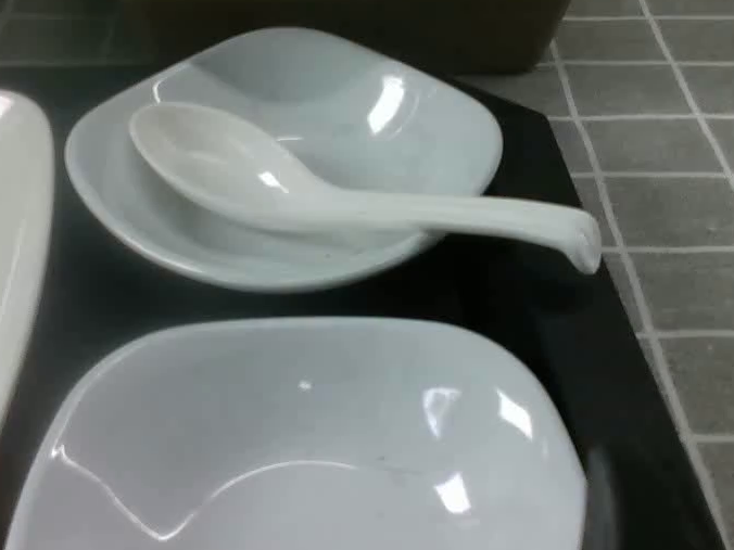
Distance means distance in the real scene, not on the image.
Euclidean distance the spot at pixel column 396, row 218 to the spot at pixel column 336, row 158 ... 2 inches
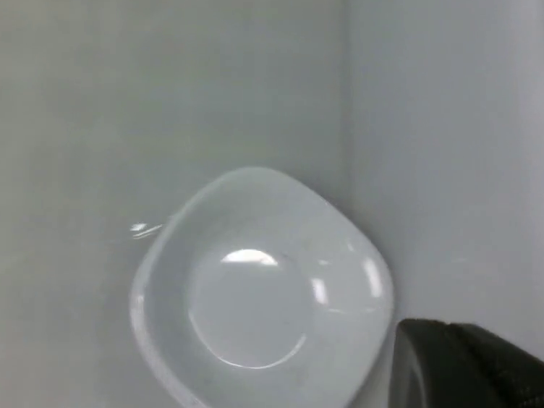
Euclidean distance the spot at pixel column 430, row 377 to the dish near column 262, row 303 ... 11 inches
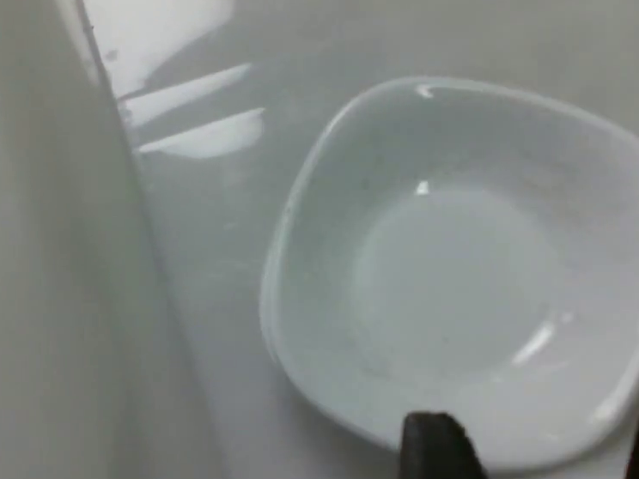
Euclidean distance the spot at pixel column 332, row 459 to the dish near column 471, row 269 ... 3 inches
